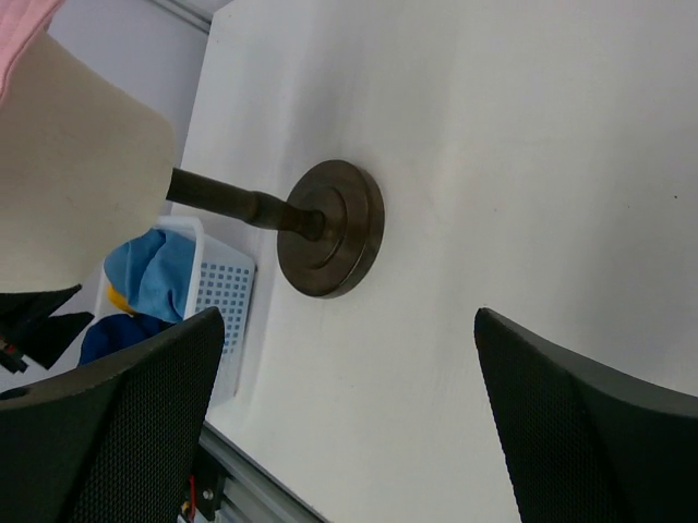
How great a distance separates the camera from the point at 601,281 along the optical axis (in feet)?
0.951

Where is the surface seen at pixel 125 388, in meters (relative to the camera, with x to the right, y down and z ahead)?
(-0.046, 0.025, 0.085)

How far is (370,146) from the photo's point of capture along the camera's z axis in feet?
1.543

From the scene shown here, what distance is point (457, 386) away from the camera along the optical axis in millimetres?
352

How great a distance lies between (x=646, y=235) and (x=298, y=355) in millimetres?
359

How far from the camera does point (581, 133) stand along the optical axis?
1.031ft

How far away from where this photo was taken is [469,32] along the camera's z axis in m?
0.400

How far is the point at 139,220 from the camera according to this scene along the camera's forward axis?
30.1cm

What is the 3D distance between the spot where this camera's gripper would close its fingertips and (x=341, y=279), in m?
0.285

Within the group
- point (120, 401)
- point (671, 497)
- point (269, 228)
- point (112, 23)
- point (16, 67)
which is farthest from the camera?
point (112, 23)

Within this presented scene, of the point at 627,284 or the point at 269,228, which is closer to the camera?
the point at 627,284

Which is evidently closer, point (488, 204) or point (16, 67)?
point (16, 67)

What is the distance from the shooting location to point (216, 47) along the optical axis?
2.618 ft

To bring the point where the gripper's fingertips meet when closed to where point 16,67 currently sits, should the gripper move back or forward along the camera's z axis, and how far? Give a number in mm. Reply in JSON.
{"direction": "forward", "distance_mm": 57}

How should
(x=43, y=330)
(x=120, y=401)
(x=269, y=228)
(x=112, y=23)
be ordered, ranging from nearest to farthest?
(x=120, y=401)
(x=269, y=228)
(x=43, y=330)
(x=112, y=23)

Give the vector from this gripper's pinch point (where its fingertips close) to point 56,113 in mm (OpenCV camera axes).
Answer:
(-167, -102, 88)

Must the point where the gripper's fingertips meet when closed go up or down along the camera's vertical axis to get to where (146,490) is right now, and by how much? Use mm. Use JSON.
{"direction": "down", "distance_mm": 34}

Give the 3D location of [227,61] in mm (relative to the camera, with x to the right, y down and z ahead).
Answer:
(-226, -363, 755)

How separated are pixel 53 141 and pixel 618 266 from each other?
35.9 centimetres

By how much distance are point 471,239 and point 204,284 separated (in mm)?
301

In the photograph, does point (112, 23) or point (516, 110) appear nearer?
point (516, 110)

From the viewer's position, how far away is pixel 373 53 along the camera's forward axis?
1.608ft

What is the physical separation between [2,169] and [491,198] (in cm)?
33.0

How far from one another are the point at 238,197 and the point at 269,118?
11.43 inches

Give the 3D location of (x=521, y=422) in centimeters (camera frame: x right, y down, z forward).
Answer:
(4.3, 4.0, 10.8)

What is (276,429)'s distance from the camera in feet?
1.645

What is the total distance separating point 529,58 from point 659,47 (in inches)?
3.67
